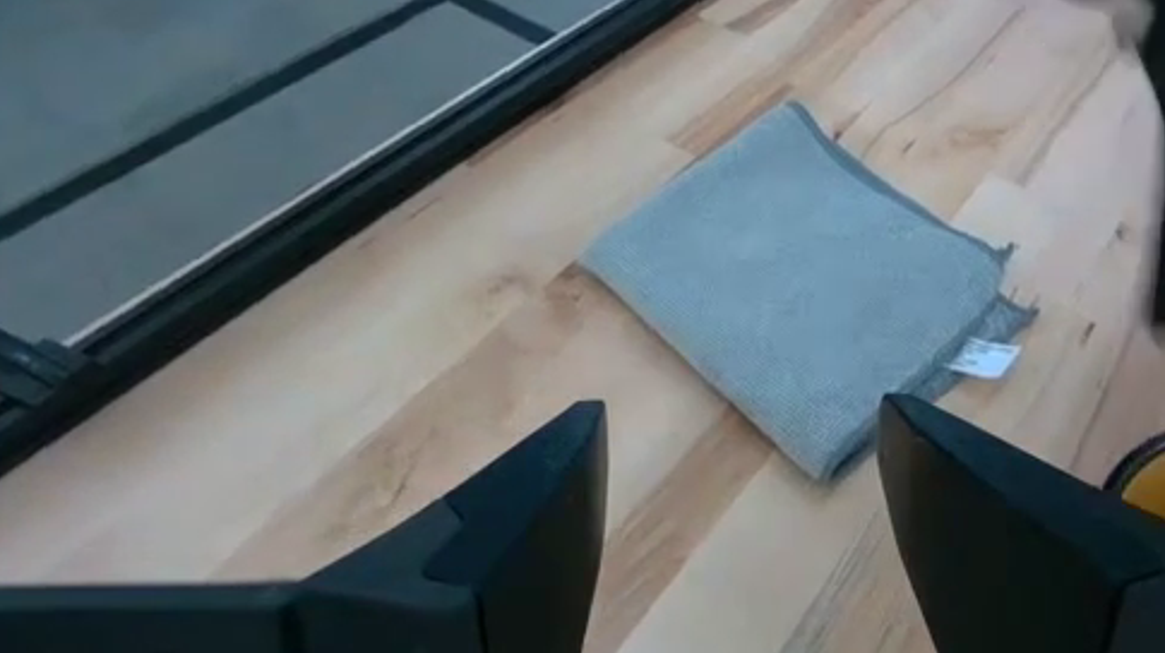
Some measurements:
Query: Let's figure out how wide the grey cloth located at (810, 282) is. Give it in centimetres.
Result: around 15.8 cm
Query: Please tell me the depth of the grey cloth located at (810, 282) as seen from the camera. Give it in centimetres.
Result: around 35.6 cm
